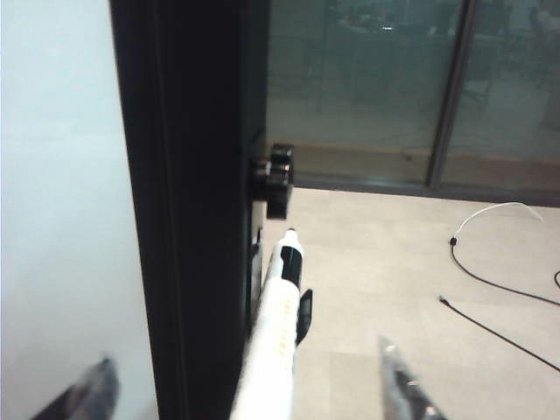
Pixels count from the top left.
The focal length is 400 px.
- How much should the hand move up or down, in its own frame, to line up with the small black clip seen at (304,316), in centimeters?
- 2.0 centimeters down.
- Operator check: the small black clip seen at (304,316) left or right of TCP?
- Right.
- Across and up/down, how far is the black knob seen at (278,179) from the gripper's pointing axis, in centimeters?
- 0.6 centimeters right, 3.1 centimeters up.
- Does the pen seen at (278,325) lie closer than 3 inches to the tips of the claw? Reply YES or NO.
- YES.
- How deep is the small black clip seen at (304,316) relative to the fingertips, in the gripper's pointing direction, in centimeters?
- 3.5 centimeters.
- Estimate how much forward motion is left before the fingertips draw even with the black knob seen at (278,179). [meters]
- 0.036 meters.
